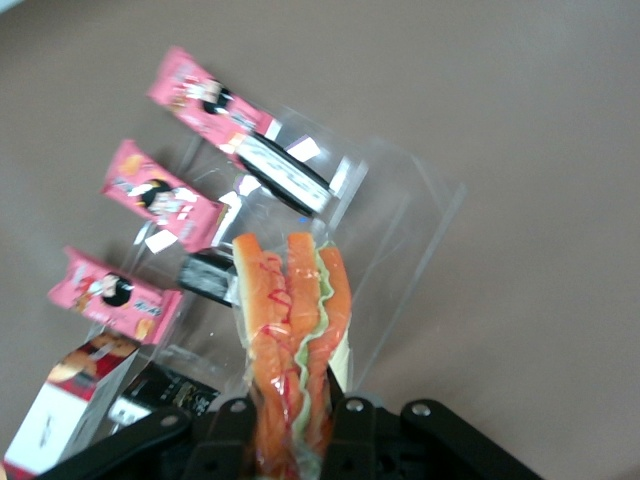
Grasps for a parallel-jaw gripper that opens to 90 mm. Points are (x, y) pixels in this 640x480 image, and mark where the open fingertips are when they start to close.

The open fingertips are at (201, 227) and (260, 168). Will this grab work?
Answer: No

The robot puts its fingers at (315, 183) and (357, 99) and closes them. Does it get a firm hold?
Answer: No

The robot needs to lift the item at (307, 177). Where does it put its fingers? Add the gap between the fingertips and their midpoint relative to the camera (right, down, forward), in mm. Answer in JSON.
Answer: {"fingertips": [[266, 206], [306, 151]], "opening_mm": 55, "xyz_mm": [-30, -49, 309]}

